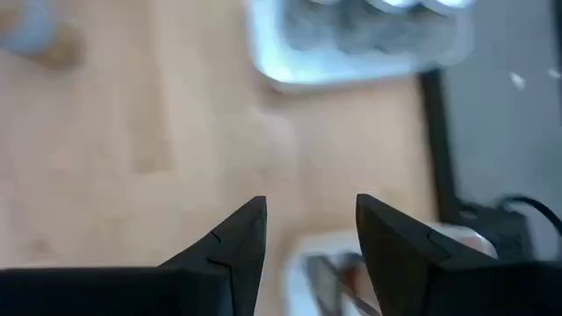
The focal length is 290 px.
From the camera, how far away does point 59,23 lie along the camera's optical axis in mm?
297

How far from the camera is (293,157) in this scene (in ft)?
1.09

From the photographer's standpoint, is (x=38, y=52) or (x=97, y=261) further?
(x=97, y=261)

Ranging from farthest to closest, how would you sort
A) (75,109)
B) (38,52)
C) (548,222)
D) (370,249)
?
(548,222)
(75,109)
(38,52)
(370,249)

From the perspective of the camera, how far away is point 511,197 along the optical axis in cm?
34.1

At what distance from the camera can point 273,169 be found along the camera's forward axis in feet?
1.09

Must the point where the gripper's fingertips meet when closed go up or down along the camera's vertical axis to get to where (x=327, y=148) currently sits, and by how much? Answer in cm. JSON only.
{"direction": "up", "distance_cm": 3.1}

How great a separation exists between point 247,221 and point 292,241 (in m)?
0.27

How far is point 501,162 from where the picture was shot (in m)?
0.34

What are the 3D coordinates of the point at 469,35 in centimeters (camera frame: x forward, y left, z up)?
(34.1, -22.6, 15.0)

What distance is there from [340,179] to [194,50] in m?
0.23

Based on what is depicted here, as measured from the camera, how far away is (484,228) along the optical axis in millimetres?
335

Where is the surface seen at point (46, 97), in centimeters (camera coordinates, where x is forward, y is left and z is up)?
(31.5, 26.3, 6.9)

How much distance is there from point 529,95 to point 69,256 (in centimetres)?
57.5

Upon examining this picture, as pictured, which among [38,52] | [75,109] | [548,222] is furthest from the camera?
[548,222]

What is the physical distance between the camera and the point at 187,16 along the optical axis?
0.32 meters

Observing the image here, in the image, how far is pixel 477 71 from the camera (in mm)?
341

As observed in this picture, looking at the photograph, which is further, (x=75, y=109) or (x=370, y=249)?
(x=75, y=109)

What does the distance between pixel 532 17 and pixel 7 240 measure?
66.6 cm

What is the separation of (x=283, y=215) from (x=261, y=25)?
0.22 m

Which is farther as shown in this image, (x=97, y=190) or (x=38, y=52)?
(x=97, y=190)

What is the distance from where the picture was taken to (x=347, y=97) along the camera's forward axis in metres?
0.33

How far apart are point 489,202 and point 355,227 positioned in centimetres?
16.4

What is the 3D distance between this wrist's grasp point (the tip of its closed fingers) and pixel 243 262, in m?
0.04

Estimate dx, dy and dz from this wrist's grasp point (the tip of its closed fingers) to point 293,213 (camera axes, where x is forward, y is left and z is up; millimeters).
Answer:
(224, -3, -45)

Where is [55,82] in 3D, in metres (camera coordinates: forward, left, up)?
(0.315, 0.254, 0.087)

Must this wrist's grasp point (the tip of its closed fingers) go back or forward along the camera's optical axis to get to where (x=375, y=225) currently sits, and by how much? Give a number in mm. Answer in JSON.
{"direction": "back", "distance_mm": 25}
